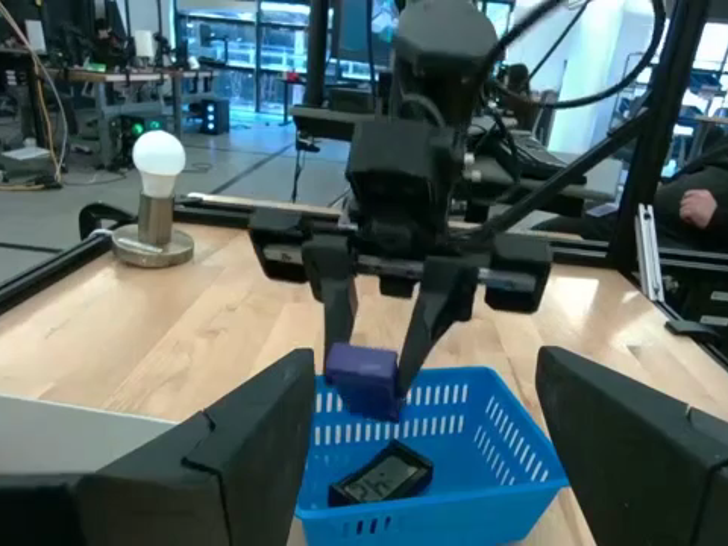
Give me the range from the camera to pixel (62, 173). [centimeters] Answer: 431.9cm.
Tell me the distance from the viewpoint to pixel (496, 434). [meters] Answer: 0.328m.
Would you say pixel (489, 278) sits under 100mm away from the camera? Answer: No.
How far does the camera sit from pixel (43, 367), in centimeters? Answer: 40.2cm.
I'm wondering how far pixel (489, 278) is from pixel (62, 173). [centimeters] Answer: 492.2cm.
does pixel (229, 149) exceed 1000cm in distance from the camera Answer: No.
